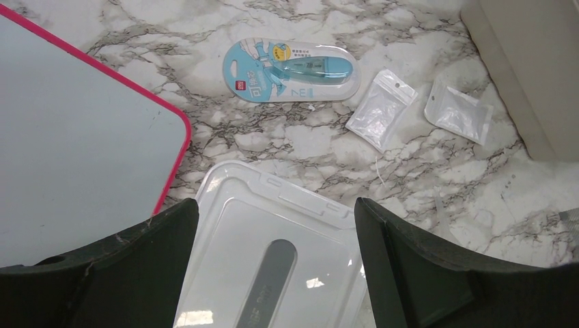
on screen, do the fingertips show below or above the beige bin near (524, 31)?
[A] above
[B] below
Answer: [B] below
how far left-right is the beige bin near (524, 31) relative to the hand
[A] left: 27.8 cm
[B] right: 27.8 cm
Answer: [B] right: 27.8 cm
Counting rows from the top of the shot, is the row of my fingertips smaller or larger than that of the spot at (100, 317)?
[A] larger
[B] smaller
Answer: [B] smaller
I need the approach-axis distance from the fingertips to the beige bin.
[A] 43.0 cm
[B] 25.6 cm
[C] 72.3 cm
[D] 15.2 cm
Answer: [B] 25.6 cm
